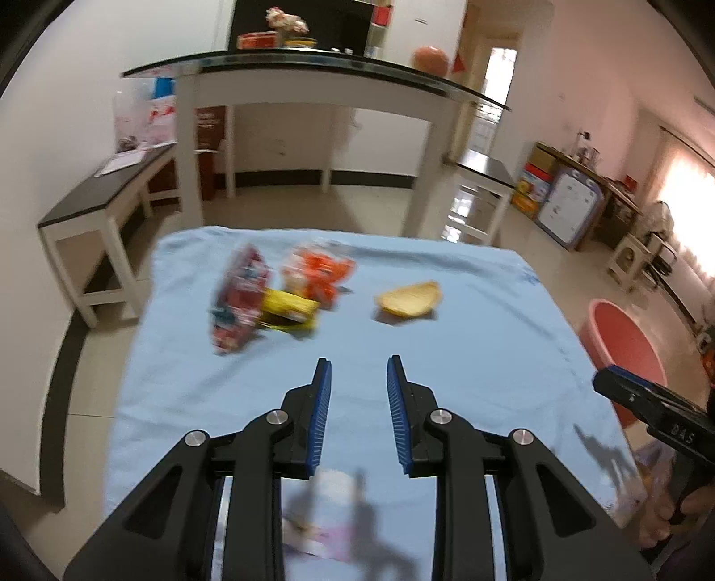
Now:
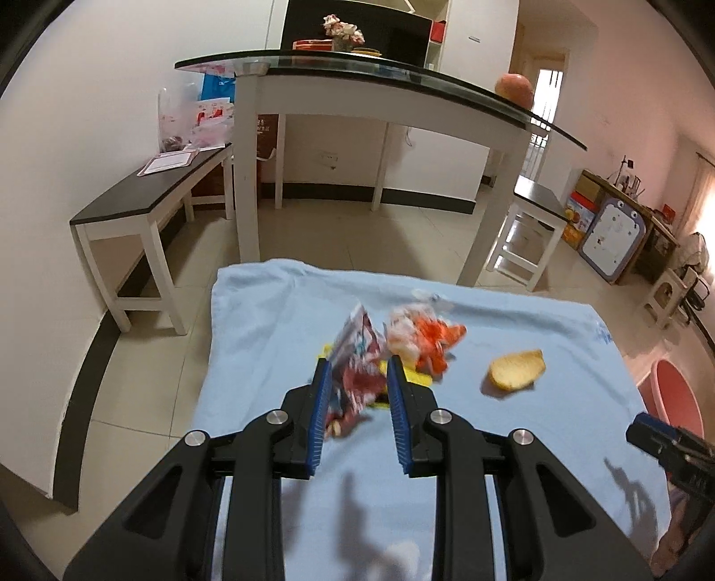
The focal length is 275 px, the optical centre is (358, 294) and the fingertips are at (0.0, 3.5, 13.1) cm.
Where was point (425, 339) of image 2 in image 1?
[311, 270]
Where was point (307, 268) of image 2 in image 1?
[226, 230]
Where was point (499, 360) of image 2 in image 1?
[393, 291]
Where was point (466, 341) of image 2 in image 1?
[361, 277]
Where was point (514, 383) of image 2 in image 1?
[408, 311]
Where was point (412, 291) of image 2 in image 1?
[314, 239]
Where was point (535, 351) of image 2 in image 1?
[430, 282]
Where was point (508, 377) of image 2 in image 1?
[401, 305]
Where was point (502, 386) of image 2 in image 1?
[396, 313]
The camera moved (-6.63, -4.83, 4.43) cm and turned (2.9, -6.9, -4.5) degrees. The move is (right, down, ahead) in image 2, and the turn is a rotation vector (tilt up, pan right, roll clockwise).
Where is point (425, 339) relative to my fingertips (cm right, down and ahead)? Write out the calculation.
Same point in image 1: (311, 270)
Lens distortion: small
Corrected for the turn = (311, 270) rotated by (-2.9, 6.9, 4.5) degrees = (346, 282)
Parallax in x = 346 − 425 = -79 px
Pixels from centre = 346 − 358 = -12 px
Depth = (focal length × move right − pixels from centre × move ahead) ÷ parallax = (275 × (-6.63) − (-12) × 4.43) ÷ (-79) = (-1823.25 − (-53.16)) ÷ (-79) = -1770.09 ÷ (-79) = 22.4 cm
Right of the camera ≈ 5.6 cm
Down from the camera ≈ 3.8 cm
From the fingertips = (right, down, depth) − fingertips = (5.6, 3.8, 22.4) − (0.0, 3.5, 13.1) = (5.6, 0.3, 9.3) cm
Between the fingers? no
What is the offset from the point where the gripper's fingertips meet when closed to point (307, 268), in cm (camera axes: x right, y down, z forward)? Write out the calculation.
Same point in image 1: (226, 230)
Lens distortion: too large to triangulate
Estimated depth ≈ 28.9 cm
Right of the camera ≈ -5.5 cm
Down from the camera ≈ -2.8 cm
From the fingertips = (right, down, depth) − fingertips = (-5.5, -2.8, 28.9) − (0.0, 3.5, 13.1) = (-5.5, -6.3, 15.8) cm
Between the fingers? no
